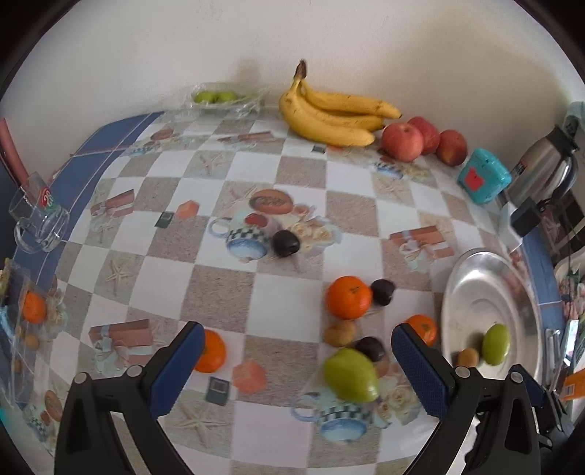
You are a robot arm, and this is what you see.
<question>What distance separates the dark plum at [370, 348] from the camera?
A. 35 millimeters
B. 170 millimeters
C. 374 millimeters
D. 78 millimeters</question>
<answer>B</answer>
<question>Find the distance between the large orange tangerine at [347, 296] and the camera.
A. 180 millimeters
B. 829 millimeters
C. 387 millimeters</question>
<answer>A</answer>
<question>From the camera's point of view, which is nearer: the small brown kiwi-like fruit at [340, 333] or the point at [322, 156]?
A. the small brown kiwi-like fruit at [340, 333]
B. the point at [322, 156]</question>
<answer>A</answer>
<question>Which has the larger depth value, the point at [379, 318] or the lone tangerine at [210, 350]?
A. the lone tangerine at [210, 350]
B. the point at [379, 318]</question>
<answer>B</answer>
<question>what depth is the turquoise plastic box at [482, 179] at
A. 136 millimeters
B. 278 millimeters</question>
<answer>B</answer>
